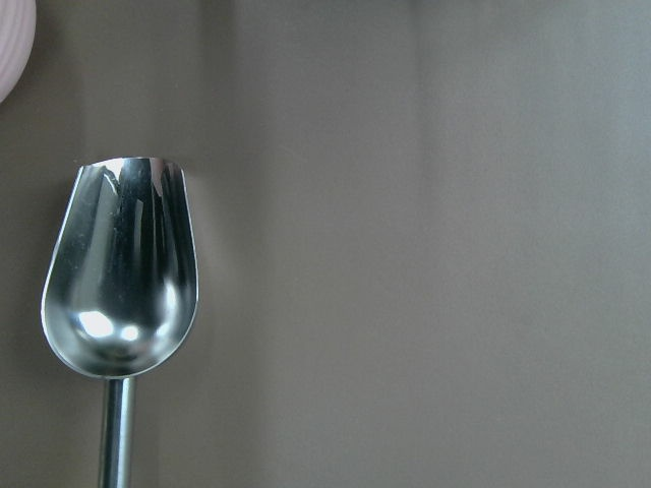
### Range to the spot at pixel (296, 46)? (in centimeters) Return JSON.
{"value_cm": 33.3}

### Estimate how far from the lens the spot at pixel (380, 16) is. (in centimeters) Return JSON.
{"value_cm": 33.3}

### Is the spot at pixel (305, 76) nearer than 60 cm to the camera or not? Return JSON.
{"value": true}

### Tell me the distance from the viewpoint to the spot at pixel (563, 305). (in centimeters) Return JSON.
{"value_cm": 33.0}

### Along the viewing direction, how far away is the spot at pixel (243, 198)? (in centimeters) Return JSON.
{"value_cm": 33.2}

